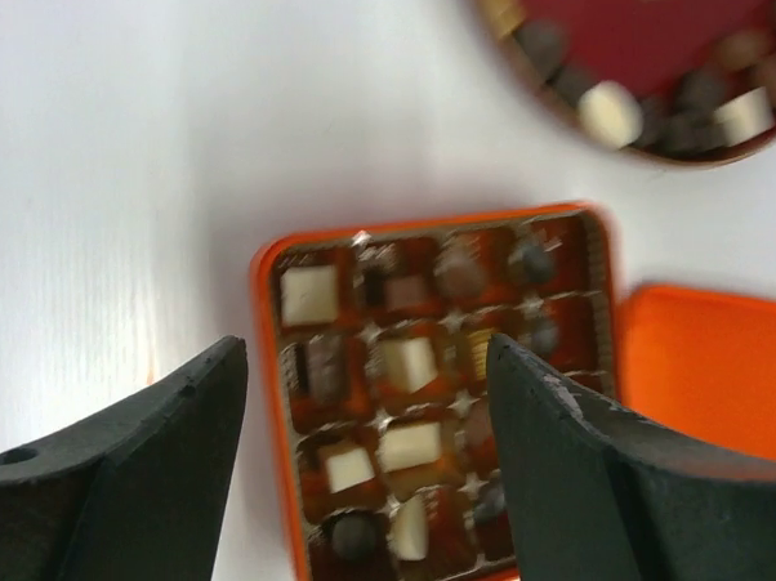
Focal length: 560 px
**If this photo were printed as a transparency, would the orange lid appear on the left or right when viewed face-down?**
left

**Would a sideways shift to the camera's right take the gripper toward or away from the orange lid?**
toward

